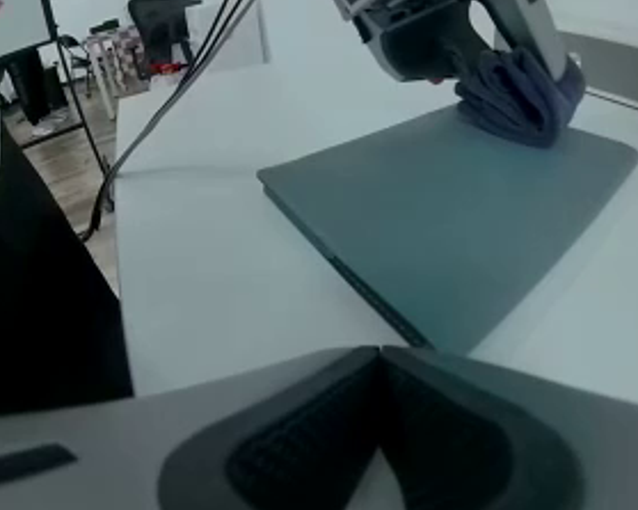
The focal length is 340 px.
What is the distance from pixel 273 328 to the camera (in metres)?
0.136

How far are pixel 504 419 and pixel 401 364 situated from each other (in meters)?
0.037

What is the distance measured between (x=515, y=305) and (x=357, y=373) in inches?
2.87

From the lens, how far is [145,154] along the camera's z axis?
0.871 ft

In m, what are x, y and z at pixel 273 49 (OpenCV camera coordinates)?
(-0.206, -0.793, 1.212)

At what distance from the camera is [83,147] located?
215.3 centimetres

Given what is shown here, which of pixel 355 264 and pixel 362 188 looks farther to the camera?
pixel 362 188

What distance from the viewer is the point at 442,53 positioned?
0.670 ft

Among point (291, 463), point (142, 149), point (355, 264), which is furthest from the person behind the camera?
point (142, 149)

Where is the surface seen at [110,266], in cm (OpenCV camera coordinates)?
(-78.8, 6.6, 127.1)

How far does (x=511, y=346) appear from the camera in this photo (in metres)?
0.116

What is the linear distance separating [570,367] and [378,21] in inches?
8.55

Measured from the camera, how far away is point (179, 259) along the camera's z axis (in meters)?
0.170

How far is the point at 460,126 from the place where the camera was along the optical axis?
21.8 centimetres

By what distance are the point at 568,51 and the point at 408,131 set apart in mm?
254

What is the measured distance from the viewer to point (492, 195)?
0.522 feet

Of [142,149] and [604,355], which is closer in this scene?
[604,355]

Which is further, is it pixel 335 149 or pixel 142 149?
pixel 142 149

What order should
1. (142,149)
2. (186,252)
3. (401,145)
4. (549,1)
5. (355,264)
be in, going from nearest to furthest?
(355,264) < (186,252) < (401,145) < (142,149) < (549,1)

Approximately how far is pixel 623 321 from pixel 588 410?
77 millimetres

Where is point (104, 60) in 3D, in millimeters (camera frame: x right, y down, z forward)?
(-1937, -1561, 2528)

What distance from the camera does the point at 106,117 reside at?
8.295 feet

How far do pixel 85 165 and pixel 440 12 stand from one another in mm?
2315
